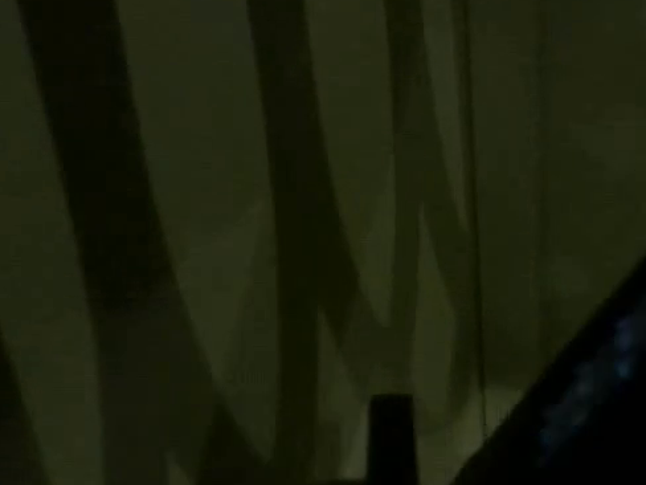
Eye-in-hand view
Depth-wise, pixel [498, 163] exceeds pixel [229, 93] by 12 centimetres.
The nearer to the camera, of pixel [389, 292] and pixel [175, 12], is pixel [175, 12].
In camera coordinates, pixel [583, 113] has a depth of 30 centimetres.
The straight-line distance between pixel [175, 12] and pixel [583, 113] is 16 centimetres.
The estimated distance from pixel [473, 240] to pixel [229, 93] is 15 centimetres.
